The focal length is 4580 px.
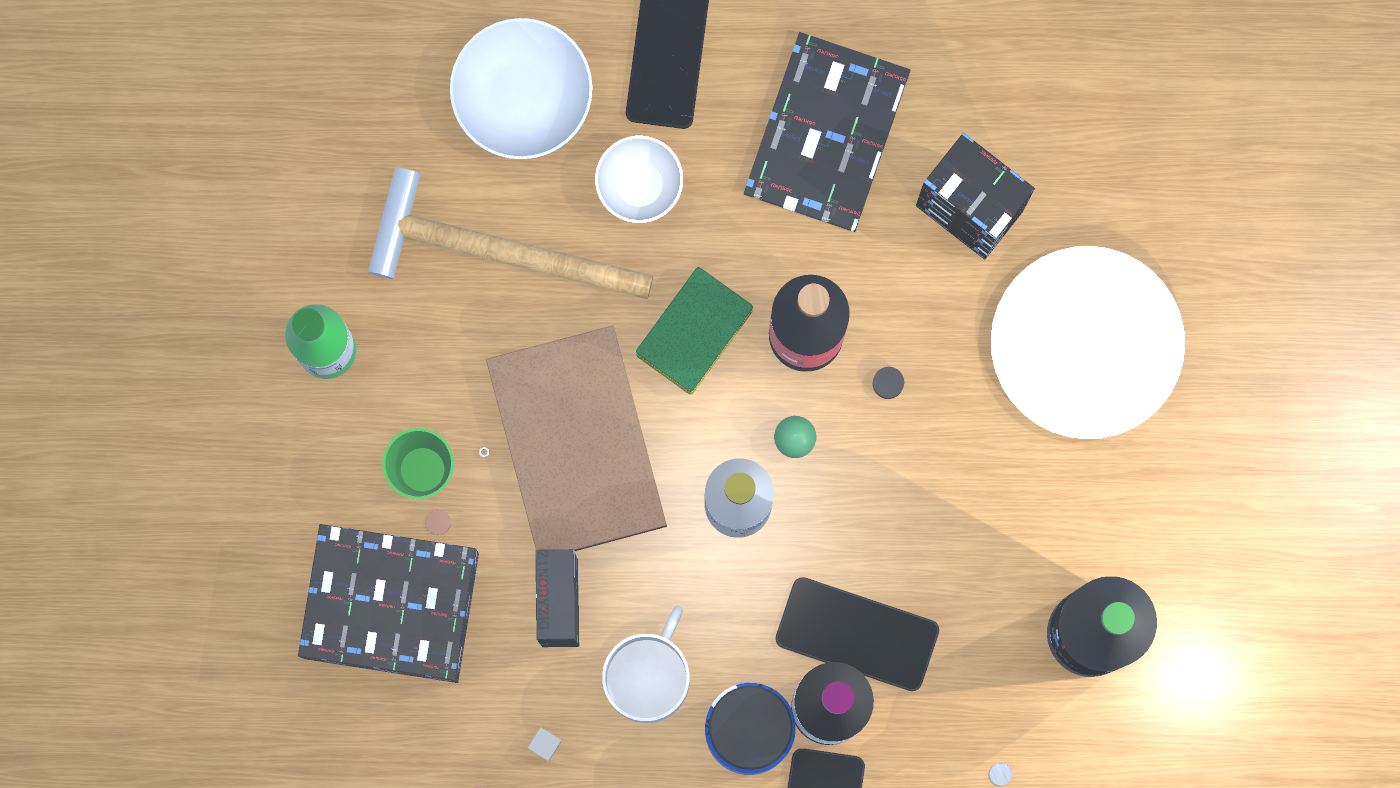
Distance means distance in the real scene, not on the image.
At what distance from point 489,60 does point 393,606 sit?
0.571 meters

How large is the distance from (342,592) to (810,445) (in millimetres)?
491

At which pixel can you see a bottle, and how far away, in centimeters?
(808,322), 440.5 centimeters

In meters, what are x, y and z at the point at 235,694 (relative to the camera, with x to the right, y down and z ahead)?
(-0.467, 0.302, 4.610)

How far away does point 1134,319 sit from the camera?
182.84 inches

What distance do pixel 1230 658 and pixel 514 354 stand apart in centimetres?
78.4

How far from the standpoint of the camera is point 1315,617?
15.153 feet

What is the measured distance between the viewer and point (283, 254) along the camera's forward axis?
465.4 centimetres

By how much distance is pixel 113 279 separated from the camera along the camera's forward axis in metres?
4.652

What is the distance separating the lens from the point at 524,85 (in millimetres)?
4667

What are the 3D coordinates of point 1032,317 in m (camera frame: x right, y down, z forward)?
(0.337, -0.078, 4.642)

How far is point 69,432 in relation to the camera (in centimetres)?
463.6

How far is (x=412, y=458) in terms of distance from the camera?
463.0 cm

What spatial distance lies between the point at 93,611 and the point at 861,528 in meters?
0.779

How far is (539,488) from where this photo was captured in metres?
4.607

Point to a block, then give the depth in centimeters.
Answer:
[544, 744], 458.1 centimeters
